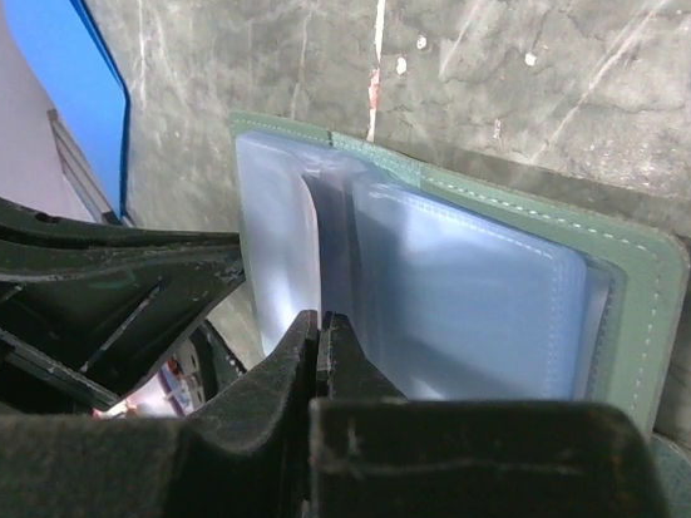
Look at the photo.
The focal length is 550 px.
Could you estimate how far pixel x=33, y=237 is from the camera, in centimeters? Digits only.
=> 19.9
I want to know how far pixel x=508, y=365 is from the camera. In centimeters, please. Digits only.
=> 12.6
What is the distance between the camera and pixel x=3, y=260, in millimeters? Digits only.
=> 180
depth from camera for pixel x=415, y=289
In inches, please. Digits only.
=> 5.7
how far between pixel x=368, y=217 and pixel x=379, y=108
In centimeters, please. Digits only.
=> 3.0
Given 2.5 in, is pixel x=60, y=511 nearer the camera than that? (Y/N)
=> Y.
